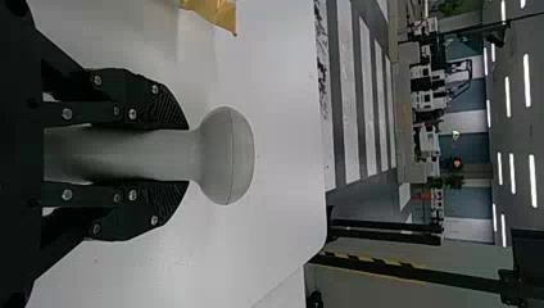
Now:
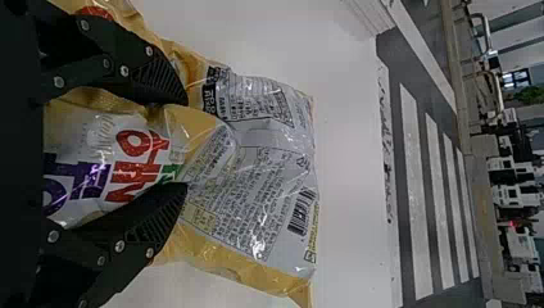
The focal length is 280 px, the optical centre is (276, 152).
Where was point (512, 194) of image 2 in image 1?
[427, 98]
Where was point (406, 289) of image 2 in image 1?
[338, 175]
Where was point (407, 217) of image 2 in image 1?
[340, 118]
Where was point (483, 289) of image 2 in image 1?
[397, 176]
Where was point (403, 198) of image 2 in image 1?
[337, 98]
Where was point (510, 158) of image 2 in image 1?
[428, 66]
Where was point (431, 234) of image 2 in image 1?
[360, 131]
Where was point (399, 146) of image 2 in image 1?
[334, 49]
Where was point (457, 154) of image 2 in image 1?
[385, 62]
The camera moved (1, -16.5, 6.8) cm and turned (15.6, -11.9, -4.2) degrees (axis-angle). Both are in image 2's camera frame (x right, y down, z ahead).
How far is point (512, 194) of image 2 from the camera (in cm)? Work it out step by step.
Match in image 1: (427, 98)
Lens distortion: small
With the camera's turn undone = (427, 98) rotated by (-15.6, 11.9, 4.2) degrees = (512, 188)
Shift in y = 188 − 194 = -6 px, too small to triangulate
Depth ≈ 704.6 cm
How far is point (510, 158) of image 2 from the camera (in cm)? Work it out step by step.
Match in image 1: (428, 66)
Lens distortion: small
With the camera's turn undone = (428, 66) rotated by (-15.6, 11.9, 4.2) degrees = (509, 153)
Shift in y = 153 − 158 = -5 px, too small to triangulate
Depth ≈ 713.3 cm
